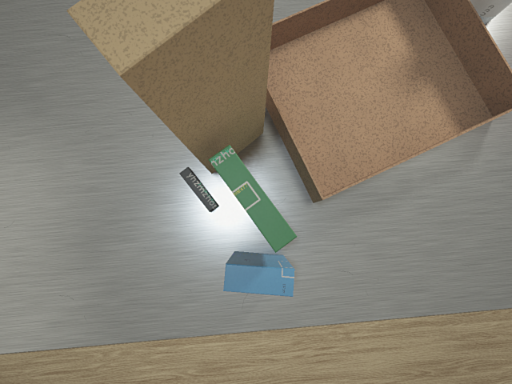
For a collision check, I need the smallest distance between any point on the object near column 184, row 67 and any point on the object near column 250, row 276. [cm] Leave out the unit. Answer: 10.3
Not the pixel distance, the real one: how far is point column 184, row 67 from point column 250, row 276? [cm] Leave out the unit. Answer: 17.4
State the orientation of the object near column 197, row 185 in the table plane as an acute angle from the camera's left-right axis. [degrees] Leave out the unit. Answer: 51
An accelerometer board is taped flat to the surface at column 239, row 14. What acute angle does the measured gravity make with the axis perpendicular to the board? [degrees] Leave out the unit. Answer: 90
